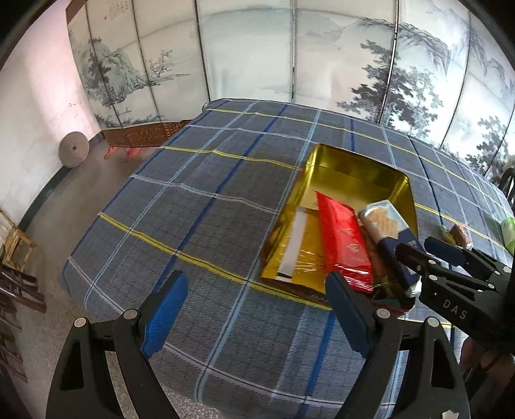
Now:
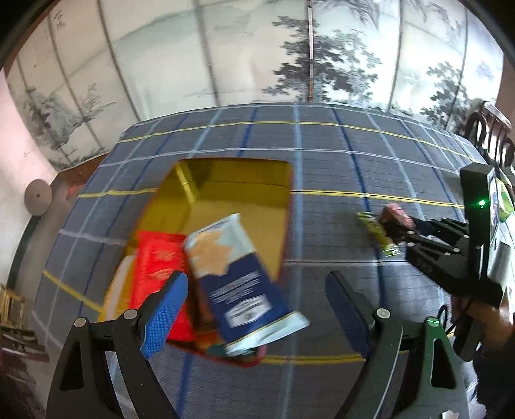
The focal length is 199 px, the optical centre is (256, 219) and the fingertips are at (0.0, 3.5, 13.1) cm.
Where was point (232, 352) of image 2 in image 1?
[412, 294]
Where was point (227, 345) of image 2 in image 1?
[409, 288]
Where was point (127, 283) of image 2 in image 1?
[305, 236]
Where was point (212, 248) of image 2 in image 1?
[384, 219]
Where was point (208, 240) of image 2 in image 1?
[380, 213]
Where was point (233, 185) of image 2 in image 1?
[344, 178]
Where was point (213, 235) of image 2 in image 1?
[382, 210]
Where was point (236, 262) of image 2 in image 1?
[401, 232]
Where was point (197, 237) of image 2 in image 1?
[371, 208]
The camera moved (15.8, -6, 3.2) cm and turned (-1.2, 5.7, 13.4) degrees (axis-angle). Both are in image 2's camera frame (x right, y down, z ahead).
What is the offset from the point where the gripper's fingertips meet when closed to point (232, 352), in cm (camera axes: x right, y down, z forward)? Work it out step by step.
Same point in image 1: (412, 294)
Lens distortion: too large to triangulate
Depth ≈ 11.5 cm
Right of the camera ≈ -1.7 cm
Down from the camera ≈ 9.2 cm
From the fingertips = (right, down, depth) − fingertips = (-1.7, 9.2, 11.5) − (0.0, 3.5, 13.1) = (-1.7, 5.7, -1.6) cm
If I closed now, would that point be between the fingertips? no
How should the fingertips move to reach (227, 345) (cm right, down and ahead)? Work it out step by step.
Same point in image 1: (409, 288)
Lens distortion: too large to triangulate
Depth ≈ 11.7 cm
Right of the camera ≈ -2.0 cm
Down from the camera ≈ 8.8 cm
From the fingertips = (right, down, depth) − fingertips = (-2.0, 8.8, 11.7) − (0.0, 3.5, 13.1) = (-2.0, 5.3, -1.4) cm
If I closed now, would that point be between the fingertips? no
